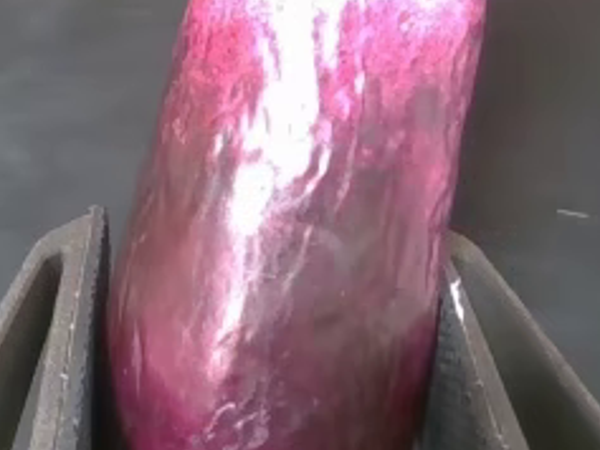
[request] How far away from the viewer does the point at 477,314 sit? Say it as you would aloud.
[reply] Twelve centimetres.
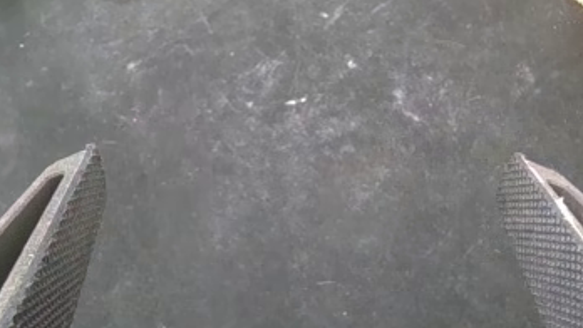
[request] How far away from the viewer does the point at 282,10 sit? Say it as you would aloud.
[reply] Thirty-three centimetres.
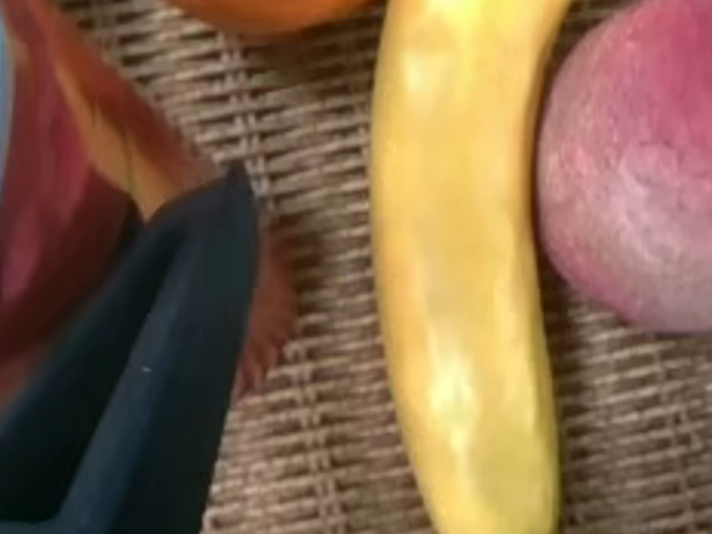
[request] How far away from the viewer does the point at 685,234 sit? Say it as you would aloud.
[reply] Eighteen centimetres.
